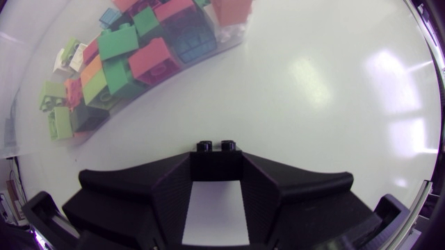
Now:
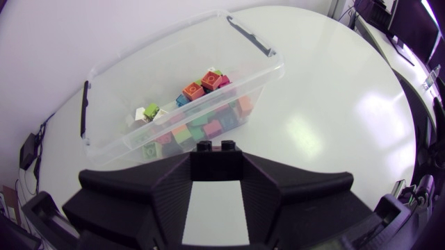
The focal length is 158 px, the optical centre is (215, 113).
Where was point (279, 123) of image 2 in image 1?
[315, 54]
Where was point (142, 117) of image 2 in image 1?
[59, 64]
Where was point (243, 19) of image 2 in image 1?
out of view
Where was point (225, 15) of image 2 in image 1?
out of view
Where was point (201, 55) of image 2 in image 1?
out of view
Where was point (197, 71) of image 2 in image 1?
out of view
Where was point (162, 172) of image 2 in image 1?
on the gripper
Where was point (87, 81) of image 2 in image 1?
out of view
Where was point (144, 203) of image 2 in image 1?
on the gripper
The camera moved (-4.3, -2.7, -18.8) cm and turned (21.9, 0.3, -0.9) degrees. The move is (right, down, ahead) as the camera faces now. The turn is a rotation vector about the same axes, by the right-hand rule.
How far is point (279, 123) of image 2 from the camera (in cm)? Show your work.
In image 1: (315, 54)
Lens distortion: too large to triangulate
Depth ≈ 32.2 cm
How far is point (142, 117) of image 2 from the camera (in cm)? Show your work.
In image 1: (59, 64)
Lens distortion: too large to triangulate
Depth ≈ 32.5 cm
